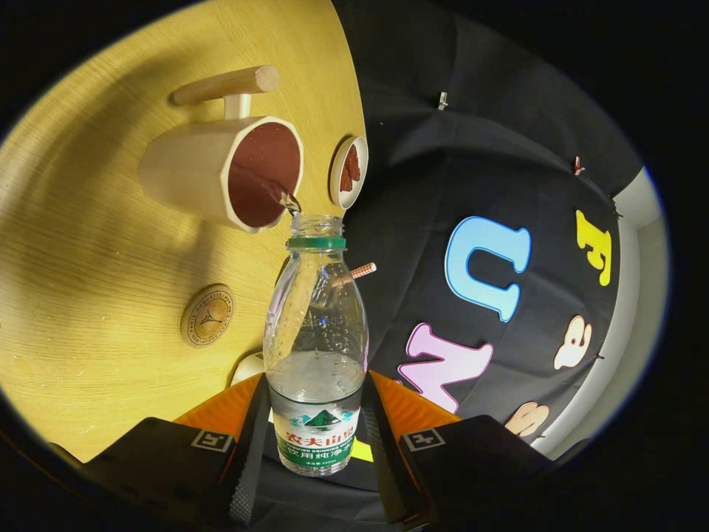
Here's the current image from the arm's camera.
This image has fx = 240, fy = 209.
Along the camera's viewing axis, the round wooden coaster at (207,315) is 9.5 inches out.
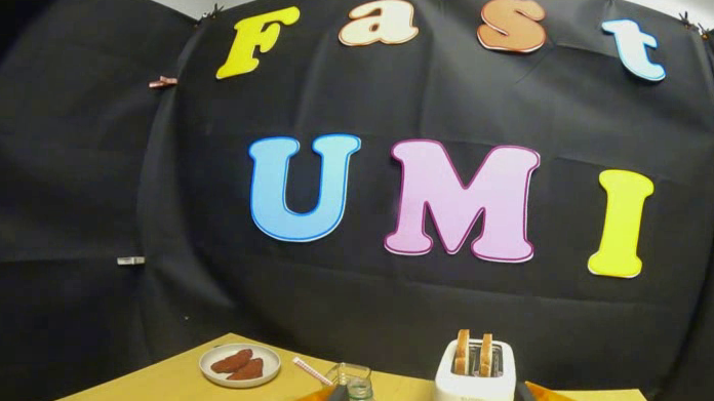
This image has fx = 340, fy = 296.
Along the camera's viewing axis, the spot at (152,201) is 41.4 inches out.
